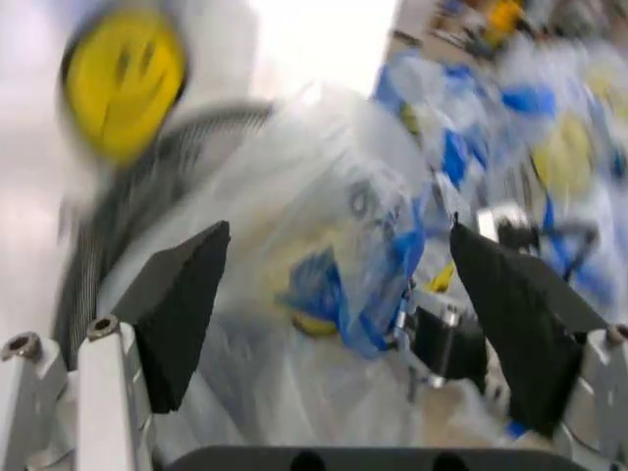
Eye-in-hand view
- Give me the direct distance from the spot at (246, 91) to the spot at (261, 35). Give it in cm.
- 6.9 centimeters
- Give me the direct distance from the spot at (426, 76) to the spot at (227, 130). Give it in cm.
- 54.9 centimeters
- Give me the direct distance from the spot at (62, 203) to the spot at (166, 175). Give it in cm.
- 13.0 centimeters
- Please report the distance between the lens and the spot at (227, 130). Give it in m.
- 0.444 meters
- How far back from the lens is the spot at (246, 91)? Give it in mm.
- 429 millimeters
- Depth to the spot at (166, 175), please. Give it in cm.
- 40.8 centimeters
